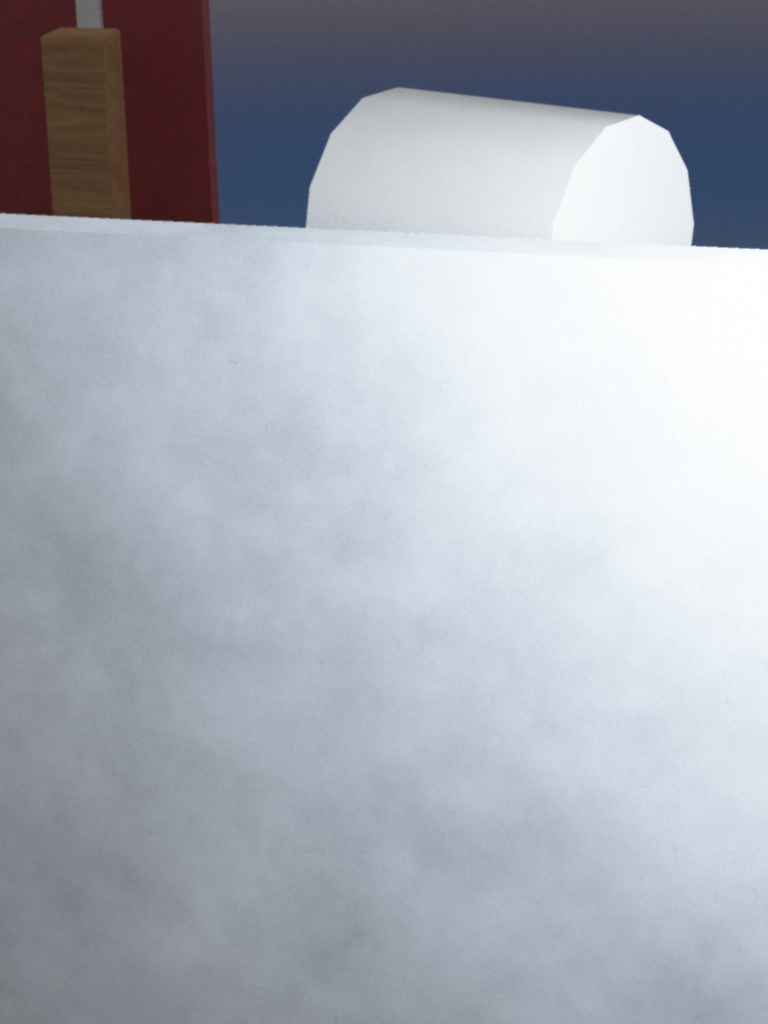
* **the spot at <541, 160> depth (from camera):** 102.5 cm
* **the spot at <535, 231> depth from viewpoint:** 101.7 cm
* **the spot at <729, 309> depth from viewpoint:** 87.1 cm
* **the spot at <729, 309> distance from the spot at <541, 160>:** 17.7 cm
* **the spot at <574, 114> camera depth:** 105.3 cm
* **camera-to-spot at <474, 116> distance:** 106.1 cm
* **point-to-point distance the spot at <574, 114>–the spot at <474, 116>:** 4.0 cm
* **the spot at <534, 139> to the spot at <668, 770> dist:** 26.0 cm
